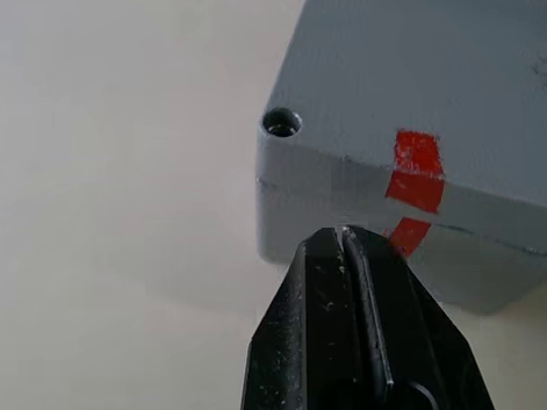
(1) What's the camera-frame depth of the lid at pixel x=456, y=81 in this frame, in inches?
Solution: 4 in
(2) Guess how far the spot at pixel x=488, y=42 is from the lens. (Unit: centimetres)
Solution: 11 cm
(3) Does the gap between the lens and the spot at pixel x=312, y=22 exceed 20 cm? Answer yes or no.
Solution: no
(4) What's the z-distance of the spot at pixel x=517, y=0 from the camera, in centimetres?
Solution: 12 cm
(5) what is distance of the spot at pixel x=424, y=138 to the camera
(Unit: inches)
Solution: 4 in
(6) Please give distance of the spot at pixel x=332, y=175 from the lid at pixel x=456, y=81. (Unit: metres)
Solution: 0.04 m
